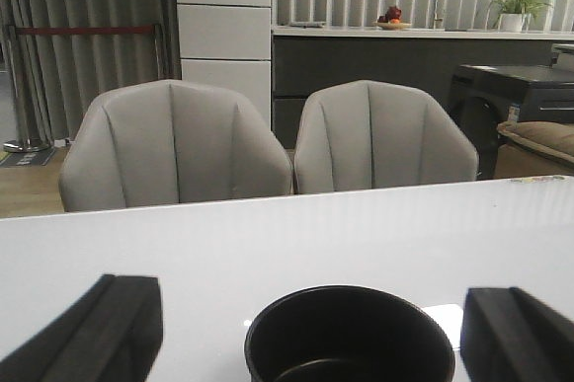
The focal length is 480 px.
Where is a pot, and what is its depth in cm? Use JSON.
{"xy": [352, 366], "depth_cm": 48.7}
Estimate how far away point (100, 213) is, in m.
0.827
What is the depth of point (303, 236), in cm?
78.1
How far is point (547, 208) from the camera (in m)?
0.923
